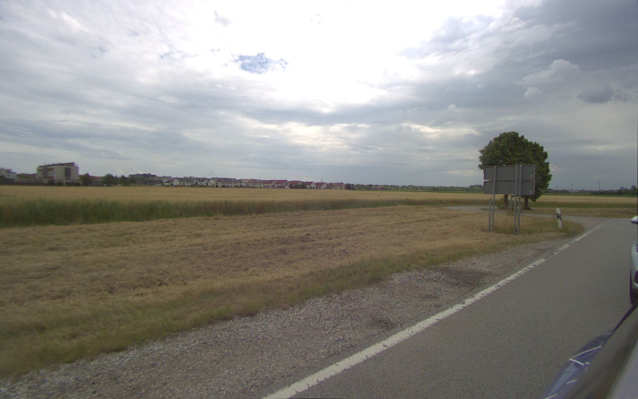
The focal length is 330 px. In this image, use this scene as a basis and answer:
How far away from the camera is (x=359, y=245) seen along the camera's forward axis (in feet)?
32.7

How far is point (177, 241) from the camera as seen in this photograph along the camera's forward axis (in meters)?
10.4

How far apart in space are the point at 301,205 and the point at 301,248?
54.1 feet

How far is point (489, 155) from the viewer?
35.4 metres

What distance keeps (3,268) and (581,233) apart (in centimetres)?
1784

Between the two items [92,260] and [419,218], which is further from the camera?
[419,218]

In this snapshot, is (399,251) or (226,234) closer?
(399,251)

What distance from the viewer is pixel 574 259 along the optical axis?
25.2ft

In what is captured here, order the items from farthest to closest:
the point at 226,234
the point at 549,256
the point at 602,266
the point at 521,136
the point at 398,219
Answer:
the point at 521,136, the point at 398,219, the point at 226,234, the point at 549,256, the point at 602,266

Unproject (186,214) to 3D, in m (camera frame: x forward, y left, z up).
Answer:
(17.74, 6.89, -0.97)

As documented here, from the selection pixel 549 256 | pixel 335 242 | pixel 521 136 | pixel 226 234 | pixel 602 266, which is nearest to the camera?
pixel 602 266

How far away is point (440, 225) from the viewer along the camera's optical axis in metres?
16.8

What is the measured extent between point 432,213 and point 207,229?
17.0 m

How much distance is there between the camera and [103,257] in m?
7.33

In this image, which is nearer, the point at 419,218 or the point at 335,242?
the point at 335,242

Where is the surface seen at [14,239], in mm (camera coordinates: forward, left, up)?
(9615, 8756, -1238)

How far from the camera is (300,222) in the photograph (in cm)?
1624

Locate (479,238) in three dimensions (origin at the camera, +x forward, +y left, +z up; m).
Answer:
(11.83, -5.92, -1.48)

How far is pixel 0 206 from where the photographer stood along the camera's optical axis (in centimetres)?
1277

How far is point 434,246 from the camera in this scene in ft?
32.0

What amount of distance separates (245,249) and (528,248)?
25.9 ft

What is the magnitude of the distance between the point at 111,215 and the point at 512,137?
37523 millimetres

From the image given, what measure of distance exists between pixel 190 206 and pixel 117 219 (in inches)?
156
